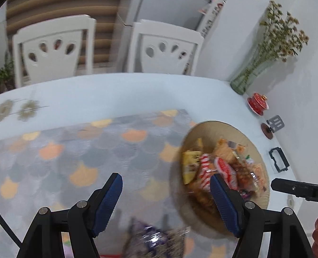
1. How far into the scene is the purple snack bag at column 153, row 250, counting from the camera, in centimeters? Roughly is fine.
The purple snack bag at column 153, row 250 lies at roughly 16 centimeters from the camera.
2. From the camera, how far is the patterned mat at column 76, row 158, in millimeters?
In camera coordinates, the patterned mat at column 76, row 158 has a depth of 256 millimeters.
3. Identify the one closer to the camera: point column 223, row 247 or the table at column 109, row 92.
Of point column 223, row 247 and the table at column 109, row 92, the camera is closer to point column 223, row 247.
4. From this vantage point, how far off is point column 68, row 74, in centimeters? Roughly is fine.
From the viewpoint of this photo, point column 68, row 74 is 50 centimeters away.
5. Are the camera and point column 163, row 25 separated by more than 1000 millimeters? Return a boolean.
false
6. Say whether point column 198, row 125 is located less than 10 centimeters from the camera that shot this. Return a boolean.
false
